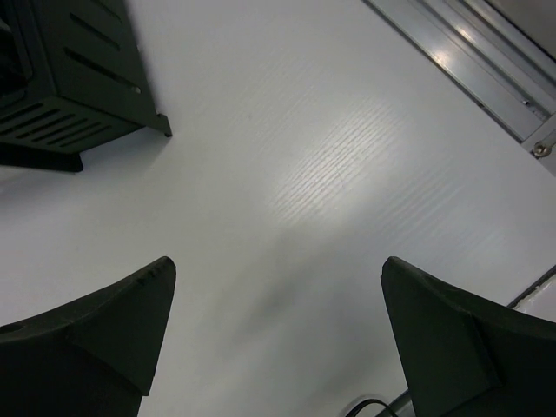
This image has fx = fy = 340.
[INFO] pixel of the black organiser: (x=69, y=78)
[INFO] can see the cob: 0.
